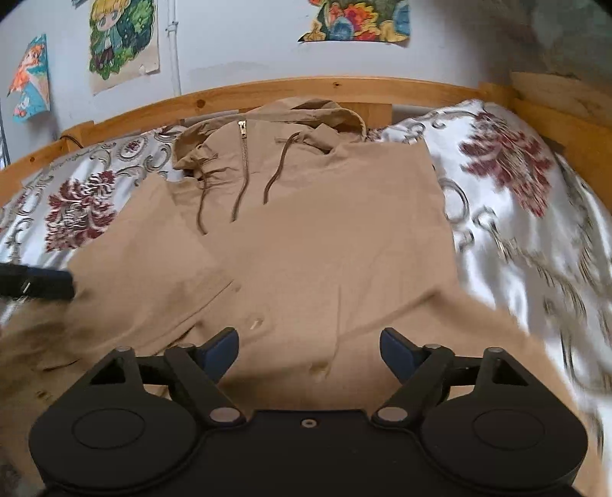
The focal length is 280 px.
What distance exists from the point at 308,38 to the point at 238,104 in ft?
0.741

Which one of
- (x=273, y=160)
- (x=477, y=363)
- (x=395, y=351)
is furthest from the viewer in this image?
(x=273, y=160)

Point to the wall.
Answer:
(165, 71)

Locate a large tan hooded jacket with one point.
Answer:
(325, 249)

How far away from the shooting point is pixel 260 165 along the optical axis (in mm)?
375

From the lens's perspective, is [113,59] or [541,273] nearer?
[541,273]

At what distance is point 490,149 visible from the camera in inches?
12.47

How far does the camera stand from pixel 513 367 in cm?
7.0

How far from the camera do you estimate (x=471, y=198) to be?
0.295 m

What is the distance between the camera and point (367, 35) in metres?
0.476

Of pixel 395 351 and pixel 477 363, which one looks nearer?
pixel 477 363

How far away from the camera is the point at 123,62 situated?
52.5cm

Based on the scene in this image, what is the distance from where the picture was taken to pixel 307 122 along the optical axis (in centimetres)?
41.9

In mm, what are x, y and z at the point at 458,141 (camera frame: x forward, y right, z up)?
(350, 211, 176)

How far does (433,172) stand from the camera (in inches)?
13.31

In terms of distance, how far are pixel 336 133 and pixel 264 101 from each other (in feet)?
0.782

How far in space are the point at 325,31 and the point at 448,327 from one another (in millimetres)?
636

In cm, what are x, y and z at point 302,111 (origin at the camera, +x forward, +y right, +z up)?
(42.5, -1.6, 25.0)

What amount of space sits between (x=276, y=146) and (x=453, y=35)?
513mm
